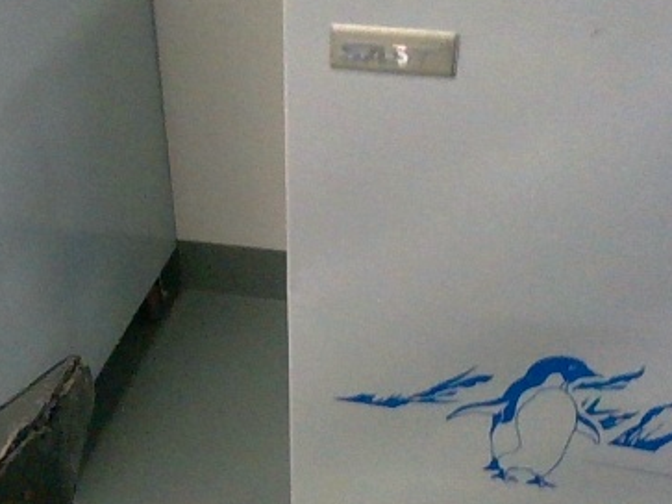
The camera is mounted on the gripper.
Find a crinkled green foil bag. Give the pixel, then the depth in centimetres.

no crinkled green foil bag in view

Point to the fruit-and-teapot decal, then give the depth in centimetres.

fruit-and-teapot decal not visible

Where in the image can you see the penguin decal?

column 541, row 417

